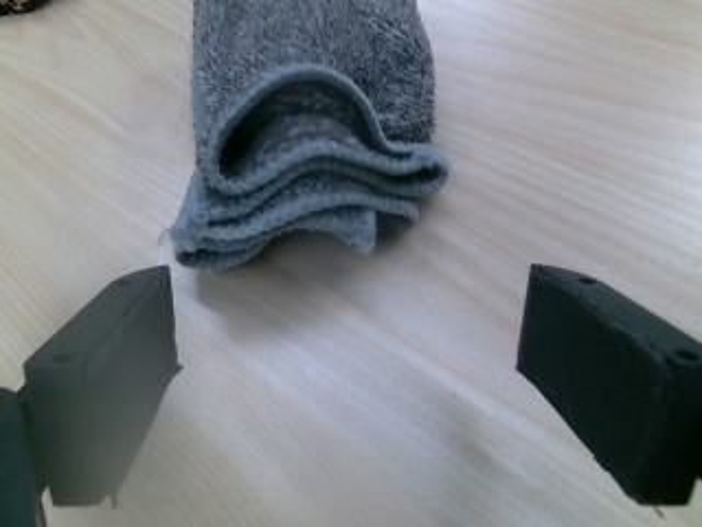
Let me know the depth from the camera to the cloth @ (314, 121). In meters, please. 0.129
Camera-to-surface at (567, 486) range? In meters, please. 0.128
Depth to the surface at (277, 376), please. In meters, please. 0.143
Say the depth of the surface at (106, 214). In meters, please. 0.176
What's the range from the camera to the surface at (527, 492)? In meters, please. 0.127
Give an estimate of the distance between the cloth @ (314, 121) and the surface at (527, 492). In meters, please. 0.112
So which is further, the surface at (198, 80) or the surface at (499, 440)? surface at (198, 80)
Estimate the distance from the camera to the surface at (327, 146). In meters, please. 0.125
